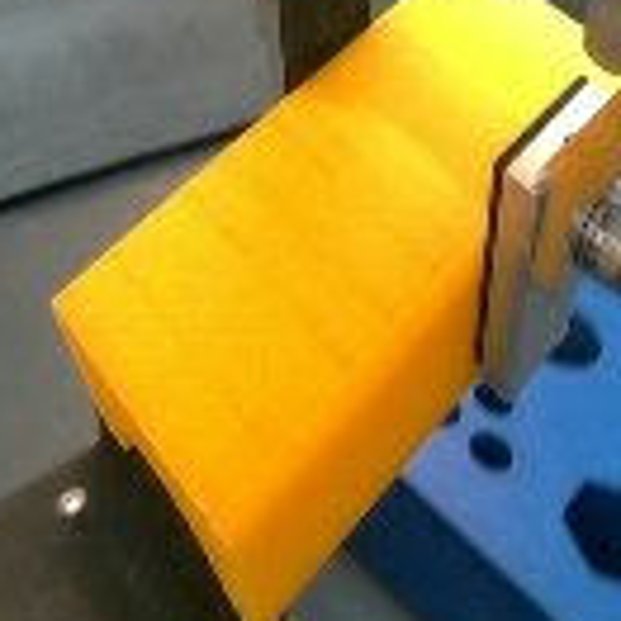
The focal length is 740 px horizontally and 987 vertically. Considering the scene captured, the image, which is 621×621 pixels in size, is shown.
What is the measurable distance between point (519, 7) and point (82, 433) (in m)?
0.267

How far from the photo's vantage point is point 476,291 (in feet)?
0.383

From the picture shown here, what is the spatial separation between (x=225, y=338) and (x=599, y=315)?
30.3 centimetres

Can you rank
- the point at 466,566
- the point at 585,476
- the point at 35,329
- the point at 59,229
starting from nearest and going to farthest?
the point at 466,566 → the point at 585,476 → the point at 35,329 → the point at 59,229

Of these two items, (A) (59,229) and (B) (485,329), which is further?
(A) (59,229)

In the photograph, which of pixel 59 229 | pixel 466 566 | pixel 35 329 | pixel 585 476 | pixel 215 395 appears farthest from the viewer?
pixel 59 229

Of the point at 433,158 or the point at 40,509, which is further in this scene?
the point at 40,509

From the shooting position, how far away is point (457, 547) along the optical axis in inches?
10.75

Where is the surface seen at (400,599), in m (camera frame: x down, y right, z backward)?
(0.092, 0.038, -0.306)

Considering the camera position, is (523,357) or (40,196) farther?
(40,196)

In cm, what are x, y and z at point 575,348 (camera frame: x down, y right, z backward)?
(1.5, 13.8, -37.2)

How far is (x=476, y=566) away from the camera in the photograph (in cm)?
26.8

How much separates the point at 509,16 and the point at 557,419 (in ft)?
0.661

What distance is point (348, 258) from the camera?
117 mm

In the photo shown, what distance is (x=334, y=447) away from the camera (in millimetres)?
104

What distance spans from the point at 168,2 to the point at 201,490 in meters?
0.467

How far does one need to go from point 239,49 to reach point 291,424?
475 mm

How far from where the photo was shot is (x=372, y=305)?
112 millimetres

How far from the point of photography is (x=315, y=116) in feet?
0.438

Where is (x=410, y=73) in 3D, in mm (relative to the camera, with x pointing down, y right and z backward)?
(-32, 18, -136)

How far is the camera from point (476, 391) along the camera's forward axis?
325 mm

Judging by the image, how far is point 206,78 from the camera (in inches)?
20.93

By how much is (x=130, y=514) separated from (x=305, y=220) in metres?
0.219
